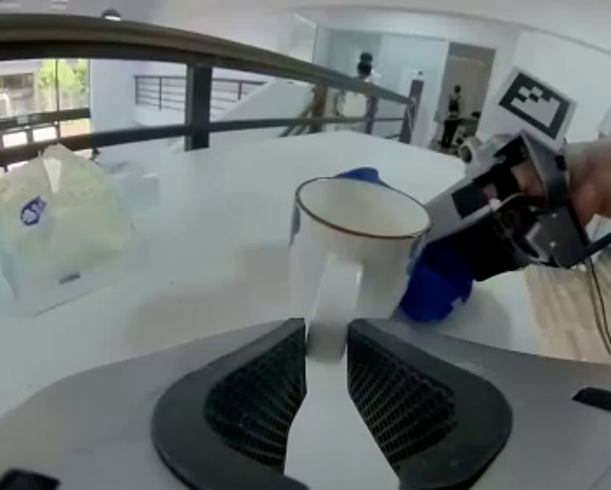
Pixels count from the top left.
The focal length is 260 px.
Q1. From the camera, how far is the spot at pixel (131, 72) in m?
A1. 4.06 m

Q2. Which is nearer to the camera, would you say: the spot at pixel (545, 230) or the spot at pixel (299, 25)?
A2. The spot at pixel (545, 230)

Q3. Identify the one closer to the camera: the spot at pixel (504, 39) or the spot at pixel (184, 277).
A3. The spot at pixel (184, 277)

